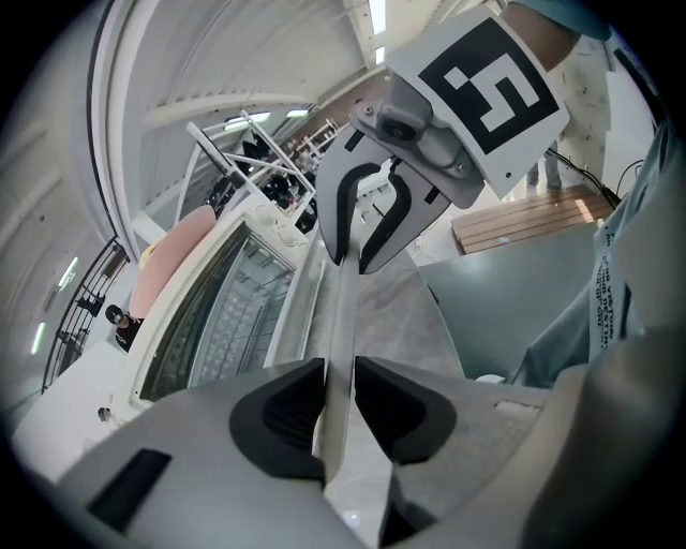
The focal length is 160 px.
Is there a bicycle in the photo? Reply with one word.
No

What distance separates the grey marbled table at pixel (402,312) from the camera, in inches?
Somewhere near 9.8 in.

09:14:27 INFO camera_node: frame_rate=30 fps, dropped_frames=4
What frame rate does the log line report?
The log line reports a frame rate of 30 fps.

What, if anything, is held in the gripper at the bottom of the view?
It is holding a long, thin, pale strip-like object.

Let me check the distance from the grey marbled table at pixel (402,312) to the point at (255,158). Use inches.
~69.1 in

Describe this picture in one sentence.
A fisheye view from a gripper shows two grey gripper jaws with black pads meeting around a long pale strip, above a grey surface in a bright, white-walled room.

